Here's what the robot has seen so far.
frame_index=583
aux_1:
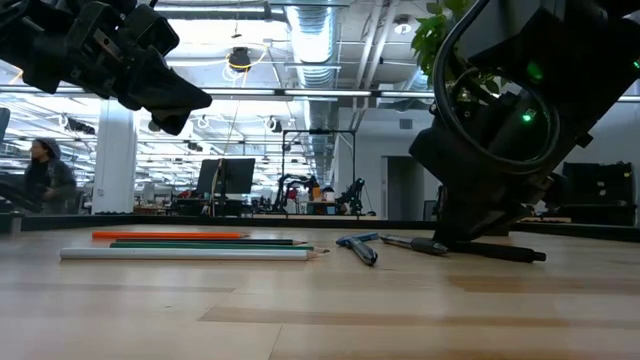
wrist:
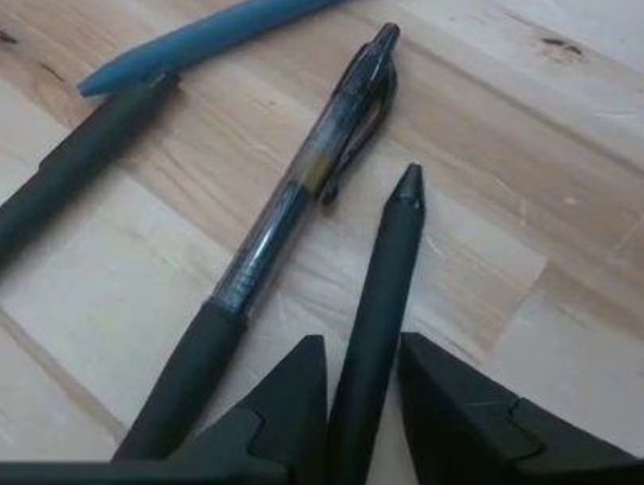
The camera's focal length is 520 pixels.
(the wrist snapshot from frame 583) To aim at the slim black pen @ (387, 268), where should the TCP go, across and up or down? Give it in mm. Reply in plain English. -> The horizontal and vertical correction to target the slim black pen @ (387, 268) is 6 millimeters right and 14 millimeters up.
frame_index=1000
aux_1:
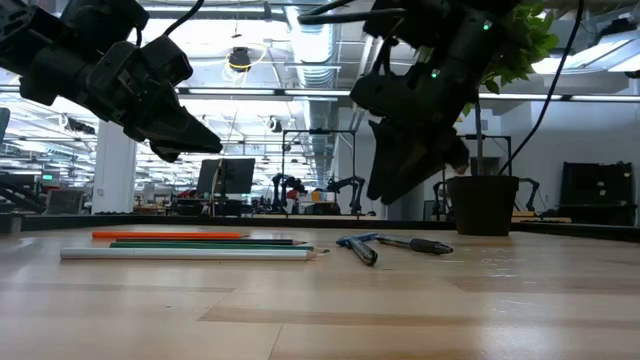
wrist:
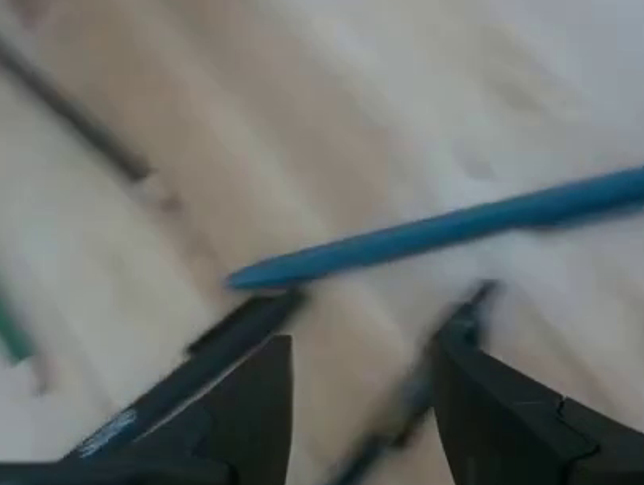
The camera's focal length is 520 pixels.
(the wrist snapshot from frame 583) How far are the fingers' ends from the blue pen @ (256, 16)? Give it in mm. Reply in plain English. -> The blue pen @ (256, 16) sits 96 millimeters from the gripper's fingertips.
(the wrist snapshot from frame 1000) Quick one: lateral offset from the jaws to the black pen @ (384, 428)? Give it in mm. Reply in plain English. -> The off-center distance of the black pen @ (384, 428) from the gripper centerline is 10 millimeters right.
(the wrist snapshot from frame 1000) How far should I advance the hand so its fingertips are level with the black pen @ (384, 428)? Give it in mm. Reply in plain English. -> The fingertips would come level with the black pen @ (384, 428) after a forward move of 29 millimeters.
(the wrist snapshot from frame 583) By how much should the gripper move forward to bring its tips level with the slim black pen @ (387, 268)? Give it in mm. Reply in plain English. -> The along-axis distance from the fingertips to the slim black pen @ (387, 268) works out to 10 millimeters.
